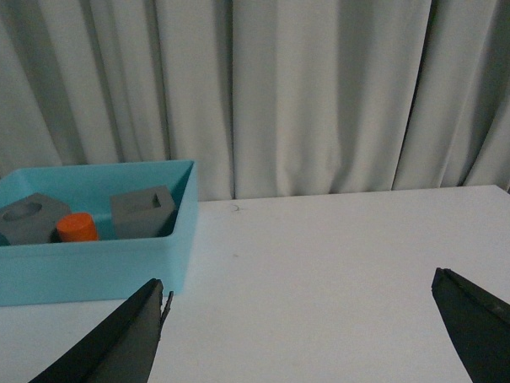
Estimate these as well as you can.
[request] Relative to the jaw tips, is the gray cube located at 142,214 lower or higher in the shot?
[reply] In the shot, the gray cube located at 142,214 appears higher than the jaw tips.
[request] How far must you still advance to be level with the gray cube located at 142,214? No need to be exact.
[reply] 0.33 meters forward.
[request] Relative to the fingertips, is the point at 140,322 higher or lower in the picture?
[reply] The point at 140,322 is lower in the picture.
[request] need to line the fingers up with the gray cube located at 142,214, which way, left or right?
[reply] It's left for the gray cube located at 142,214.
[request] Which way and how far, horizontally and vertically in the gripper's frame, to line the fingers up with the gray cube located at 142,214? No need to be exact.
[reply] It's 0.17 meters left and 0.18 meters down.
